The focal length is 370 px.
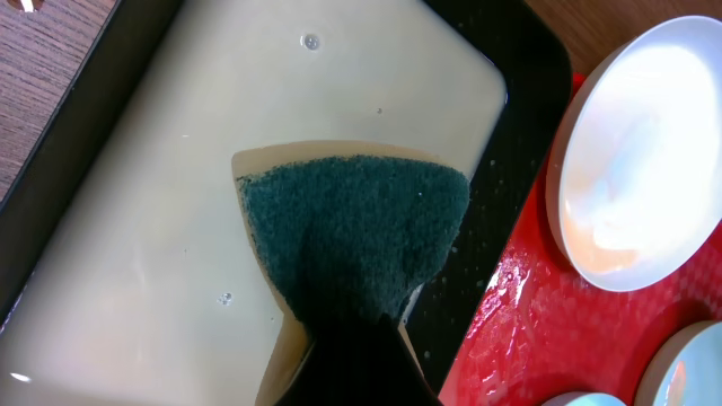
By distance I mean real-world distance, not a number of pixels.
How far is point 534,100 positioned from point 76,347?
0.250 meters

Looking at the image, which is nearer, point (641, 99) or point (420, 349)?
point (420, 349)

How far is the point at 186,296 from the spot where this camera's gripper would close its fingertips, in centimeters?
10.3

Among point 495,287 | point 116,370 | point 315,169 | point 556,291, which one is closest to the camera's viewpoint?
point 315,169

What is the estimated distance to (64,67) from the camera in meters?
0.139

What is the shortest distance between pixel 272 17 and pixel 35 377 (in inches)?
6.98

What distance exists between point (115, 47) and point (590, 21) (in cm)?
28.7

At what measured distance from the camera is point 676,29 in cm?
23.9

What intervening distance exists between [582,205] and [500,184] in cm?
10.3

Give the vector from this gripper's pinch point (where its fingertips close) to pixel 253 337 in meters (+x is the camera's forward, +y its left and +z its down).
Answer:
(0.082, 0.052, 0.031)

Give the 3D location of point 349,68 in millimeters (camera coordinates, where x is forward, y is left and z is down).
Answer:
(182, 6, -67)

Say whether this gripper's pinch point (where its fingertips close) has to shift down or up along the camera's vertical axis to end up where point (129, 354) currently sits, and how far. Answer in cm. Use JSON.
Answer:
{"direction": "down", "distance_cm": 3.1}

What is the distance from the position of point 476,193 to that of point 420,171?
13.0cm

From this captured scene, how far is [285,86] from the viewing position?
17.0cm

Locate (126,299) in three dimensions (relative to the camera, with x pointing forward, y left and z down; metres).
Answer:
(0.153, 0.099, 0.040)

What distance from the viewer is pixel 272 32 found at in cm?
16.5

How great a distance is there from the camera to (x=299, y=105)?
0.174 m

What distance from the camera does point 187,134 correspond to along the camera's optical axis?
0.510 ft

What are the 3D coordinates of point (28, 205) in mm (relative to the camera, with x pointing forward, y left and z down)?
(114, 104, 1)

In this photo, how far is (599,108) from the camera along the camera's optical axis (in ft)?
0.810

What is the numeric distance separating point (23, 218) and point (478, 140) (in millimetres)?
209

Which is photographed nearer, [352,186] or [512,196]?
[352,186]

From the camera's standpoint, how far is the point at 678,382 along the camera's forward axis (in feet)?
1.106

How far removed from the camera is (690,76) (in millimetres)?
263

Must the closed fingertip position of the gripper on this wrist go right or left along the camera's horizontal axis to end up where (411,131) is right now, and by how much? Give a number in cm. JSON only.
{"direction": "right", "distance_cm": 2.8}

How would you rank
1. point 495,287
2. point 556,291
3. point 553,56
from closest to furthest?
point 553,56 → point 495,287 → point 556,291

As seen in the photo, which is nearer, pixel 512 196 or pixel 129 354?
pixel 129 354
